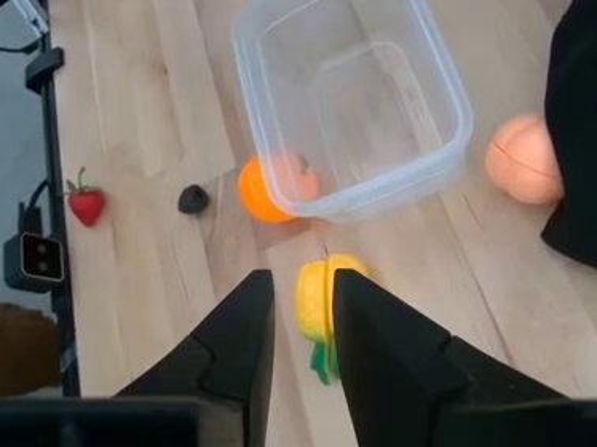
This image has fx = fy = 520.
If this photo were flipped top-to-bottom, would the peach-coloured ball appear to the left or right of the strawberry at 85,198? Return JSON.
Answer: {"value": "right"}
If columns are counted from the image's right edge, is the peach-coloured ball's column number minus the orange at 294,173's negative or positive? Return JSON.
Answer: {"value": "negative"}
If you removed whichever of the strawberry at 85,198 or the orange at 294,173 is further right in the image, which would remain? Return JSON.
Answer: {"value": "the strawberry"}
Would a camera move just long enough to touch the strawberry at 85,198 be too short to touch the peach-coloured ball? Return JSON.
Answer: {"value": "no"}
